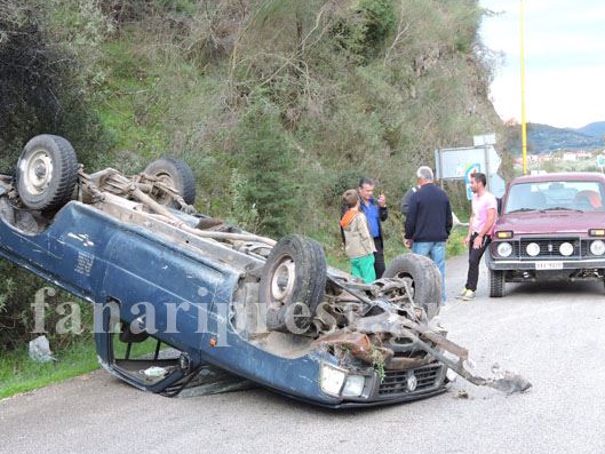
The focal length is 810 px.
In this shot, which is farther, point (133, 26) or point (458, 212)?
point (458, 212)

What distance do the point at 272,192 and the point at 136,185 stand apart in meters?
6.10

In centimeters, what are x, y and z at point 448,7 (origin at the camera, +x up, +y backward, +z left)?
(878, -3250, -585)

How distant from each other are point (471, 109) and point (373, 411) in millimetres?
27372

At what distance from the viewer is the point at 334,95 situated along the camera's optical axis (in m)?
20.2

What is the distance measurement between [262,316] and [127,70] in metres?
13.6

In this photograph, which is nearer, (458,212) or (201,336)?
(201,336)

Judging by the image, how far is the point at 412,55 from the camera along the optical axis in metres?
25.2

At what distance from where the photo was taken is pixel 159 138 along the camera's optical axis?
16.0 metres

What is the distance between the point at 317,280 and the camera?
601cm

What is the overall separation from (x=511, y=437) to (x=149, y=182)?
4951mm

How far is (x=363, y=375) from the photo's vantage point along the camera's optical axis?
600cm

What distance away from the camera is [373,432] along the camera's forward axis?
5.82 metres

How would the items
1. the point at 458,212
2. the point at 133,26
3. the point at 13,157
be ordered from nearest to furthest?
the point at 13,157 → the point at 133,26 → the point at 458,212

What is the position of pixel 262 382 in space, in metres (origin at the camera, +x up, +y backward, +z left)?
(-1.19, -6.25, 0.31)

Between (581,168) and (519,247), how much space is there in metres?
63.1

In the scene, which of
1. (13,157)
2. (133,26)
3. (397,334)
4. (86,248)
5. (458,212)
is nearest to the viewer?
(397,334)

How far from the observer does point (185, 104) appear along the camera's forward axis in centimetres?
1692

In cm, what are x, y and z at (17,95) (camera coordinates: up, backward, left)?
(179, -1104, 388)

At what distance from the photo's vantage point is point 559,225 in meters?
11.8

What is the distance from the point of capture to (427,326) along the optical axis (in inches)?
264

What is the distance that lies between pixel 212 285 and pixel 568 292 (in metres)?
7.57

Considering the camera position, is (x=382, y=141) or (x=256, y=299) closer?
(x=256, y=299)
